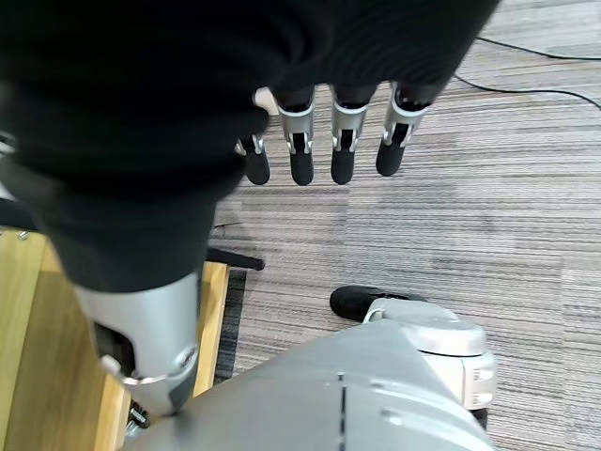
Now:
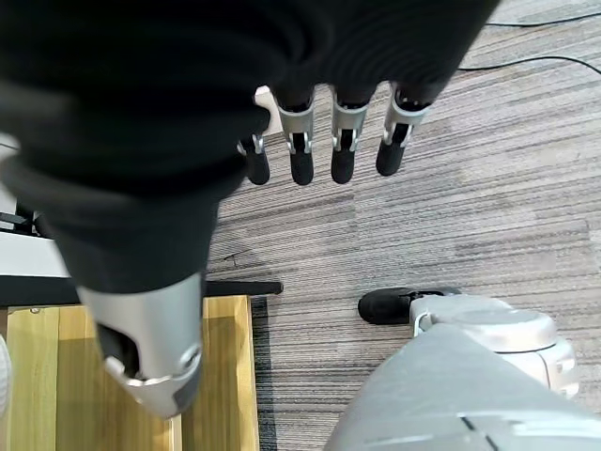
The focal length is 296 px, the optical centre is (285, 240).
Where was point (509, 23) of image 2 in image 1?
[537, 51]
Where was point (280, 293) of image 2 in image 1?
[260, 270]
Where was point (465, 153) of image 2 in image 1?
[463, 171]
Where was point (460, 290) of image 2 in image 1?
[427, 300]
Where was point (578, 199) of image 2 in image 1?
[560, 236]
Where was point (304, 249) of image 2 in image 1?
[292, 233]
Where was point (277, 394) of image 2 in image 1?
[238, 363]
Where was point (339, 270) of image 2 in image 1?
[321, 259]
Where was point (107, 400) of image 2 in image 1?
[74, 334]
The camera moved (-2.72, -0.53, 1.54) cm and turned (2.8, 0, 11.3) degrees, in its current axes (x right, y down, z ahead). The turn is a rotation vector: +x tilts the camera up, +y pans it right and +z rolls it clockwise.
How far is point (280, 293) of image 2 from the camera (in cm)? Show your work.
Match in image 1: (260, 270)
Lens distortion: small
Corrected for the turn = (260, 270) rotated by (-2.8, 0, -11.3) degrees = (268, 289)
Parallax in x = 268 - 280 = -12 px
Pixels from centre = 268 - 285 = -17 px
Depth = (focal length * move right - pixels from centre * move ahead) / parallax = (296 * (-2.72) - (-17) * 1.54) / (-12) = (-805.12 - (-26.18)) / (-12) = -778.94 / (-12) = 64.9 cm
